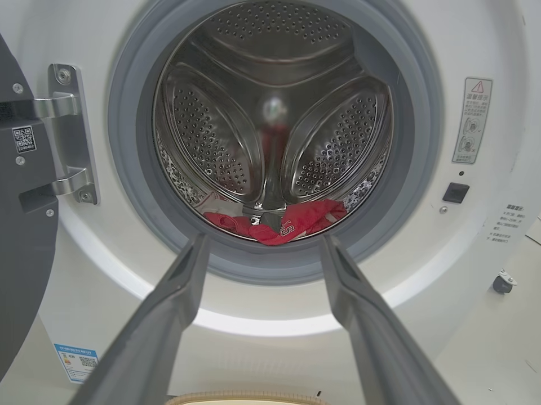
### More than 44 cm between the camera and point <30, 215>?
A: Yes
B: No
B

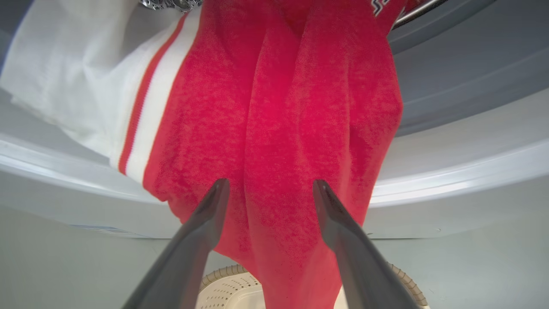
### More than 65 cm between the camera and point <152, 251>?
A: No
B: Yes
A

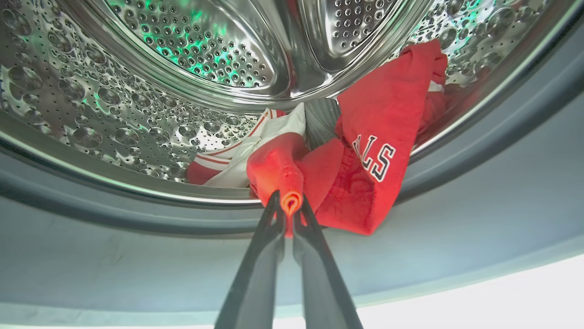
### More than 5.7 cm between the camera and point <439, 180>?
A: Yes
B: No
A

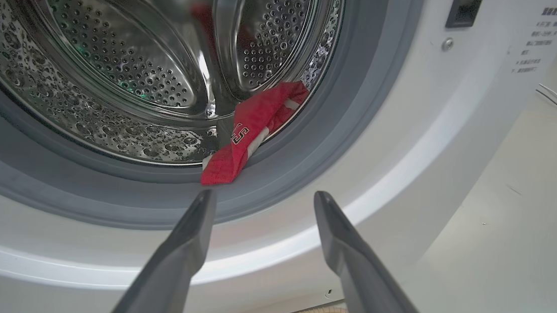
### More than 10 cm between the camera and point <388, 135>?
A: No
B: Yes
B

